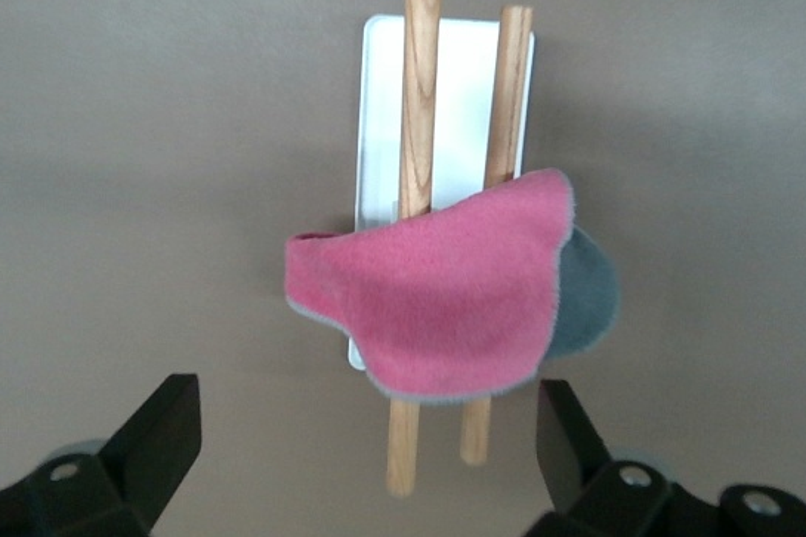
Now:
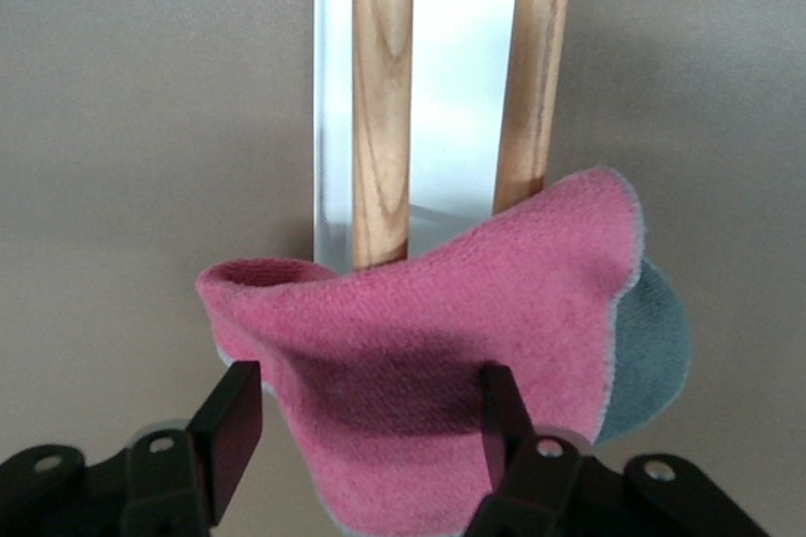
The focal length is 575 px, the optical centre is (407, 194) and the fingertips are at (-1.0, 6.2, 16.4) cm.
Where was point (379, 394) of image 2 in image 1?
[412, 295]
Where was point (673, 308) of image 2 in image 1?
[604, 267]
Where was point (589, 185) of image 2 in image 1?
[540, 176]
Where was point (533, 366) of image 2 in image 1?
[505, 284]
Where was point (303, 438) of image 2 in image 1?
[362, 332]
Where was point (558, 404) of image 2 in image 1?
[522, 312]
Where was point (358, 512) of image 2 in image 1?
[397, 375]
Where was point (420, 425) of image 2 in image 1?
[437, 315]
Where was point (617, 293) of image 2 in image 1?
[559, 244]
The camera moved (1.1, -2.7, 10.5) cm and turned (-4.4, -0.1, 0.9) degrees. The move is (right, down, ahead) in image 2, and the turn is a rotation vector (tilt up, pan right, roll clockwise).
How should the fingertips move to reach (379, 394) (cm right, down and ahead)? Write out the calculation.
Match in image 1: (412, 295)
Lens distortion: small
With the camera's turn undone = (412, 295) rotated by (4.4, 0.1, -0.9) degrees = (414, 250)
Disparity in y = 250 − 394 = -144 px
Pixels from centre = 250 − 194 = 56 px
Depth = (focal length × move down − pixels from centre × move ahead) ÷ disparity = (575 × (-2.7) − 56 × 10.5) ÷ (-144) = (-1552.5 − 588) ÷ (-144) = -2140.5 ÷ (-144) = 14.9 cm
Right of the camera = (x − centre x) × depth ÷ focal length = (379 − 407) × 14.9 ÷ 575 = -0.7 cm
Down from the camera = (y − centre y) × depth ÷ focal length = (394 − 194) × 14.9 ÷ 575 = 5.2 cm
From the fingertips = (right, down, depth) − fingertips = (-0.7, 5.2, 14.9) − (-1.0, 6.2, 16.4) = (0.3, -1.0, -1.5) cm
Between the fingers? maybe
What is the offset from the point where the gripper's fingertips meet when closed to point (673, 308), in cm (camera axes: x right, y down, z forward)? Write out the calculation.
Match in image 1: (604, 267)
Lens distortion: small
With the camera's turn undone = (604, 267) rotated by (4.4, 0.1, -0.9) degrees = (605, 219)
Disparity in y = 219 − 308 = -89 px
Pixels from centre = 219 − 194 = 25 px
Depth = (focal length × move down − pixels from centre × move ahead) ÷ disparity = (575 × (-2.7) − 25 × 10.5) ÷ (-89) = (-1552.5 − 262.5) ÷ (-89) = -1815 ÷ (-89) = 20.4 cm
Right of the camera = (x − centre x) × depth ÷ focal length = (673 − 407) × 20.4 ÷ 575 = 9.4 cm
Down from the camera = (y − centre y) × depth ÷ focal length = (308 − 194) × 20.4 ÷ 575 = 4.0 cm
From the fingertips = (right, down, depth) − fingertips = (9.4, 4.0, 20.4) − (-1.0, 6.2, 16.4) = (10.4, -2.2, 4.0) cm
Between the fingers? no
